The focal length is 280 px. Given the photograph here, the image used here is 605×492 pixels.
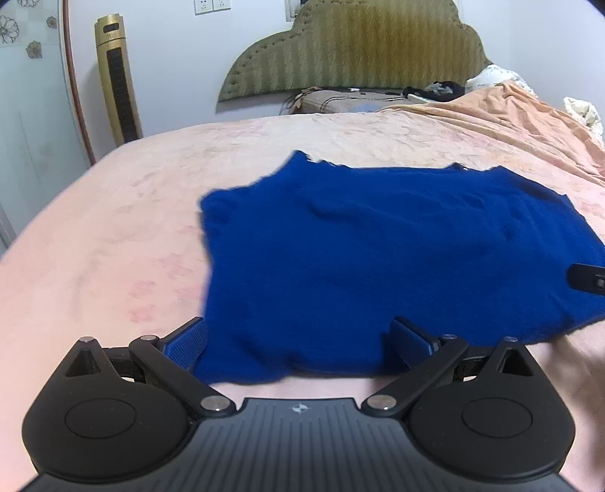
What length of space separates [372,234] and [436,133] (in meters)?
0.439

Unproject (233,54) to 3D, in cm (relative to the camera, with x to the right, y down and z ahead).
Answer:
(-31.9, -96.1, 110.3)

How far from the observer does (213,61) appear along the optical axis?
1097 mm

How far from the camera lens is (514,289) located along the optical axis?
0.167 metres

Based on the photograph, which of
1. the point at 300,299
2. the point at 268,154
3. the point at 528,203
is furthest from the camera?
the point at 268,154

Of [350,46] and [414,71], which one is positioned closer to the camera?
[350,46]

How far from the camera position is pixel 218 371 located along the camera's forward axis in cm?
13.6

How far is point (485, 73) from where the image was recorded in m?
0.653

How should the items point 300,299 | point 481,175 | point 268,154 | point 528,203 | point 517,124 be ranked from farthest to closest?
1. point 517,124
2. point 268,154
3. point 481,175
4. point 528,203
5. point 300,299

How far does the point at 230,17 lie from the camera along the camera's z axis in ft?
3.231

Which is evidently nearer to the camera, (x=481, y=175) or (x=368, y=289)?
(x=368, y=289)

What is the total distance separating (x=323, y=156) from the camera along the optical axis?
0.390m

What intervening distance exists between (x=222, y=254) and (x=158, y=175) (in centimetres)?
26.7

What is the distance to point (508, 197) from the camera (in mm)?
270

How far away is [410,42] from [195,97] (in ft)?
4.148

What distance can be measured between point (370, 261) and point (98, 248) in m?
0.262

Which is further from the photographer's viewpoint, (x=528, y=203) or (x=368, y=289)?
(x=528, y=203)

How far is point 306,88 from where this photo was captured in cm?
128.2

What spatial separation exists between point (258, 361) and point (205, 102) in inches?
55.47

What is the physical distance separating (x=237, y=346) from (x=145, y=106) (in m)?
1.440

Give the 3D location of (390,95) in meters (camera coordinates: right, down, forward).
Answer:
(0.462, -0.783, 1.204)

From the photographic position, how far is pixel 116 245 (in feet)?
0.791

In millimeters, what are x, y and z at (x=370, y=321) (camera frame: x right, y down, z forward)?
(43, 42, 159)
